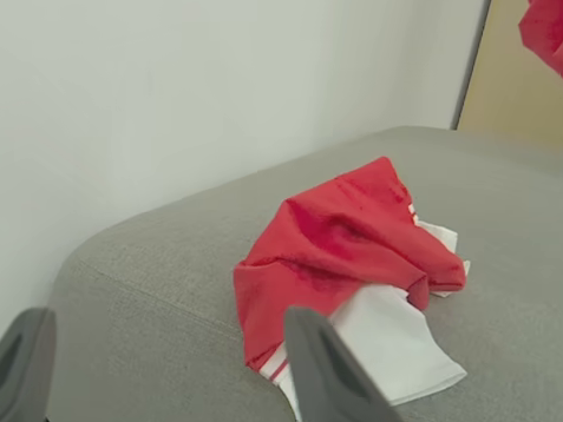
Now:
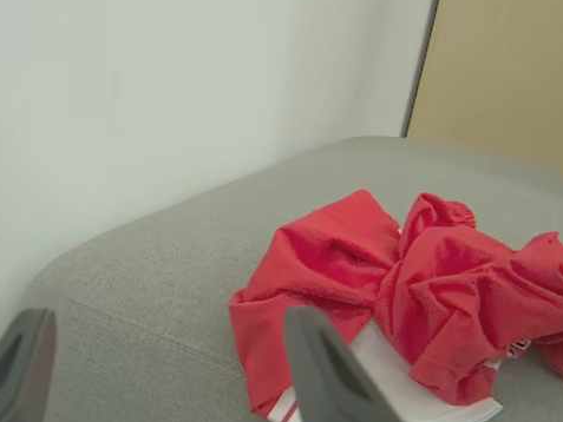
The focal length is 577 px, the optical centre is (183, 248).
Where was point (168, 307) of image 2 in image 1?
[182, 279]
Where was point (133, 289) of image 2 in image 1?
[154, 264]
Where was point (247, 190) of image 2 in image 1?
[273, 178]
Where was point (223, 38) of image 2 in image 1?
[255, 35]
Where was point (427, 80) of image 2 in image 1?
[479, 72]
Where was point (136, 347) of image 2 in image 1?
[153, 313]
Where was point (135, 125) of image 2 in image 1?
[167, 117]
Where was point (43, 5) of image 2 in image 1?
[80, 11]
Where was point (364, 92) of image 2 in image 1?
[407, 84]
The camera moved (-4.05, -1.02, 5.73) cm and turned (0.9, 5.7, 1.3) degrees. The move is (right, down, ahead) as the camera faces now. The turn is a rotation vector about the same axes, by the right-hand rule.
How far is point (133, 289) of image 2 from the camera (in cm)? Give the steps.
Same point in image 1: (154, 264)
Lens distortion: small
With the camera's turn undone = (154, 264) rotated by (-0.9, -5.7, -1.3) degrees = (96, 275)
Parallax in x = 96 − 133 = -37 px
Pixels from centre = 96 − 183 = -87 px
Depth = (focal length × move right − pixels from centre × move ahead) / parallax = (577 × (-4.05) − (-87) × 5.73) / (-37) = (-2336.85 − (-498.51)) / (-37) = -1838.34 / (-37) = 49.7 cm
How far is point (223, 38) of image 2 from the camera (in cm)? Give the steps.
Same point in image 1: (255, 35)
Lens distortion: small
With the camera's turn undone = (255, 35) rotated by (-0.9, -5.7, -1.3) degrees = (192, 46)
Parallax in x = 192 − 223 = -31 px
Pixels from centre = 192 − 183 = 9 px
Depth = (focal length × move right − pixels from centre × move ahead) / parallax = (577 × (-4.05) − 9 × 5.73) / (-31) = (-2336.85 − 51.57) / (-31) = -2388.42 / (-31) = 77.0 cm
